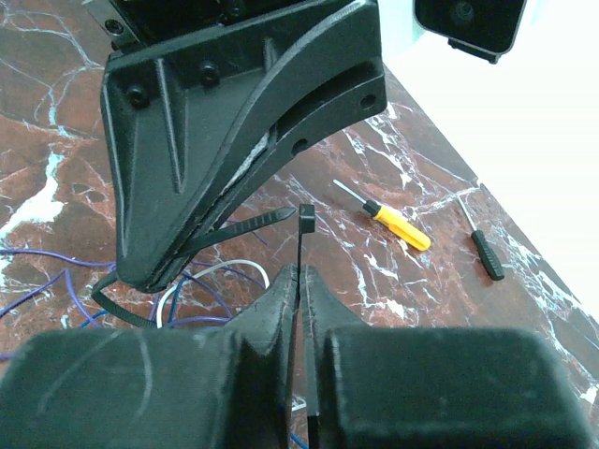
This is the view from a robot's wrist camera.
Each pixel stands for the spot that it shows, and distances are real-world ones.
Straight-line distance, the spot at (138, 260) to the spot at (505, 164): 671 mm.
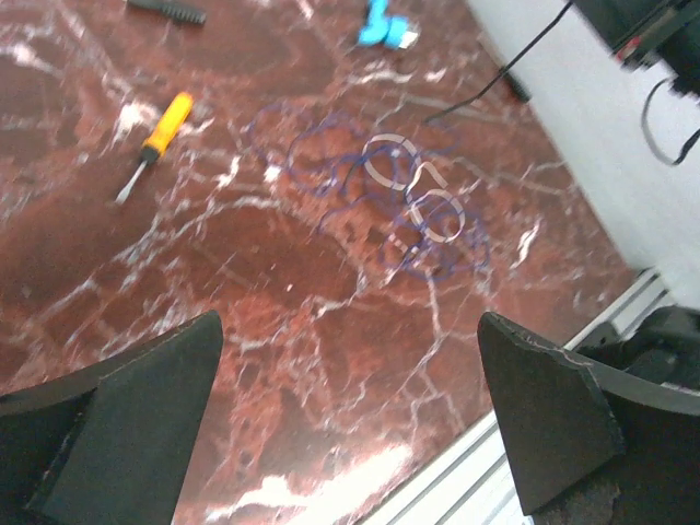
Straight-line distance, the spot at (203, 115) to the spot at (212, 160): 51 mm.
